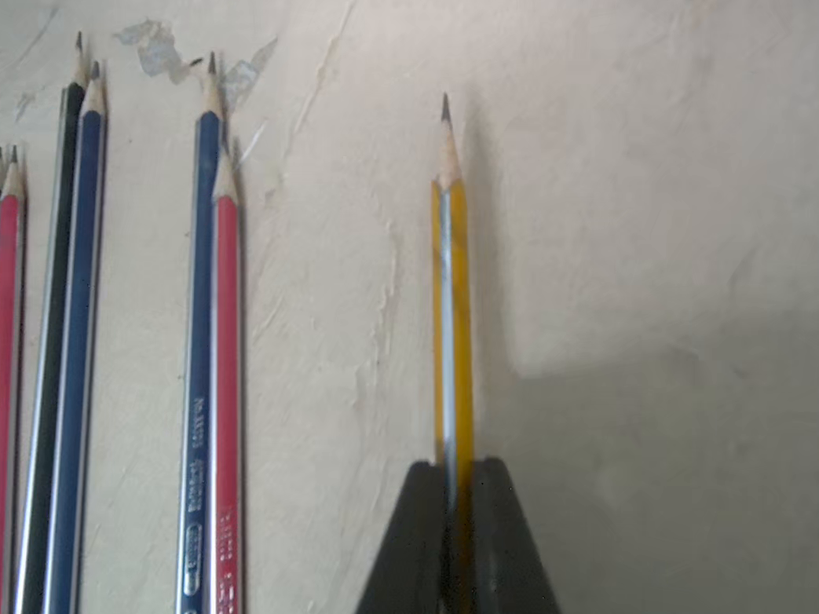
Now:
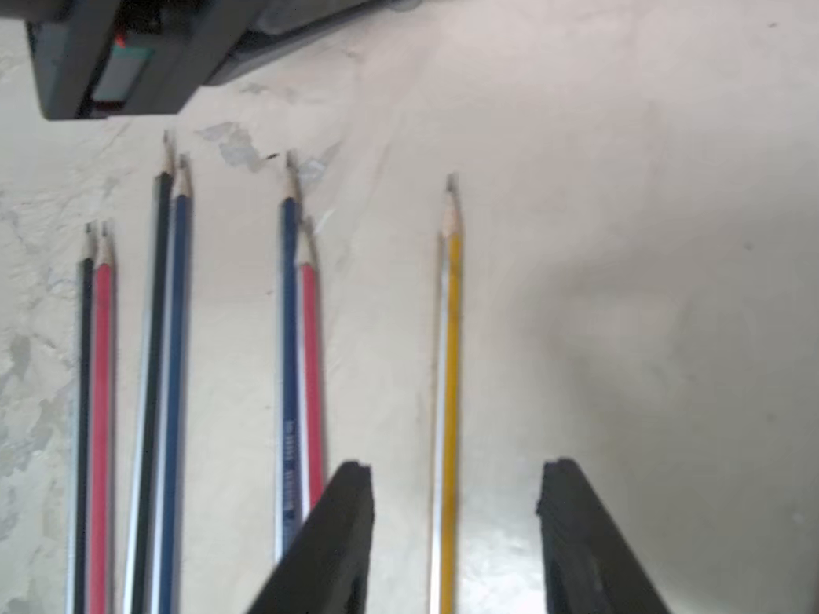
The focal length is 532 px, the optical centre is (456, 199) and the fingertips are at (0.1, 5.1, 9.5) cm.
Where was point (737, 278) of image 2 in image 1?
out of view
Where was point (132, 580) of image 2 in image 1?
[25, 577]
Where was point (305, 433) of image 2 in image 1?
[215, 416]
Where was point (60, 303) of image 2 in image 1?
out of view
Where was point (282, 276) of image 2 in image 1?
[196, 214]
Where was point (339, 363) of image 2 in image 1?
[264, 327]
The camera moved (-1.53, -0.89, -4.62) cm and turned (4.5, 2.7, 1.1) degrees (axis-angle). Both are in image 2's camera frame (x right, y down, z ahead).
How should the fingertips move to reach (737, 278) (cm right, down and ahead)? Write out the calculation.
In image 1: out of view, so can't triangulate
Estimated depth ≈ 13.7 cm
Right of the camera = (x - centre x) × depth / focal length = (737 - 456) × 13.7 / 532 = 7.2 cm
Down from the camera = (y - centre y) × depth / focal length = (278 - 199) × 13.7 / 532 = 2.0 cm
Offset = (right, down, depth) - fingertips = (7.2, 2.0, 13.7) - (0.1, 5.1, 9.5) = (7.1, -3.1, 4.2) cm
If I closed now, would that point be between the fingertips? no
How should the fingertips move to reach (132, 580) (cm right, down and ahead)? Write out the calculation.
In image 1: (25, 577)
Lens distortion: small
Corrected for the turn = (25, 577) rotated by (-4.5, -2.7, -1.1) degrees = (-40, 672)
Disparity in x = -40 - 132 = -172 px
Pixels from centre = -40 - 456 = -496 px
Depth = (focal length × move right - pixels from centre × move ahead) / disparity = (532 × (-1.53) - (-496) × (-4.62)) / (-172) = (-813.96 - 2291.52) / (-172) = -3105.48 / (-172) = 18.1 cm
Right of the camera ≈ -11.1 cm
Down from the camera ≈ 12.2 cm
Offset = (right, down, depth) - fingertips = (-11.1, 12.2, 18.1) - (0.1, 5.1, 9.5) = (-11.2, 7.1, 8.6) cm
If I closed now, would that point be between the fingertips? no
